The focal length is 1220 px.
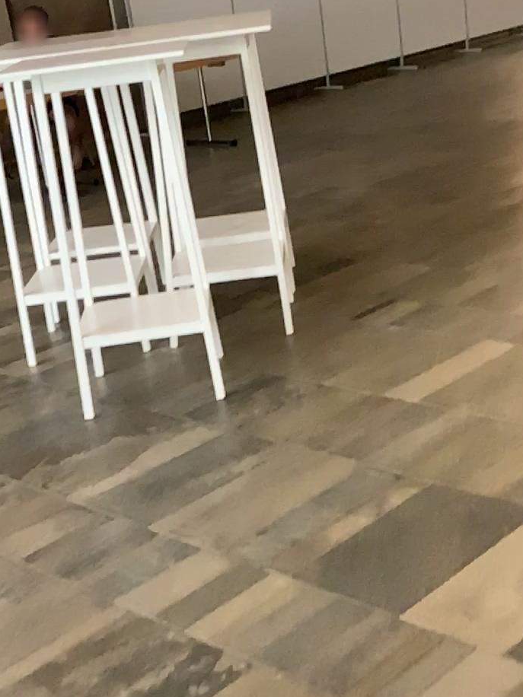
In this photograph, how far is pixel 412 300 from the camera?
493 centimetres

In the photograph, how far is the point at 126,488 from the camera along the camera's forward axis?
143 inches

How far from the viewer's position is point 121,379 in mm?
4529

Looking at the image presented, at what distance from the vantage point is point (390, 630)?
8.83 ft

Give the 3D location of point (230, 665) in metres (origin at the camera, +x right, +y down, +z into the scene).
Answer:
(-0.07, 0.69, 2.66)

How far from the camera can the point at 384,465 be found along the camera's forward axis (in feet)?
11.6

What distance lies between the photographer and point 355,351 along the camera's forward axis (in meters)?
4.48

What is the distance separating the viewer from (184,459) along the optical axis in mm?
3779

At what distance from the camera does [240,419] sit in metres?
4.01

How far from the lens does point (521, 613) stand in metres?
2.67

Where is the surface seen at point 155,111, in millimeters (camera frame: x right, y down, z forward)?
(-349, -785, 4064)
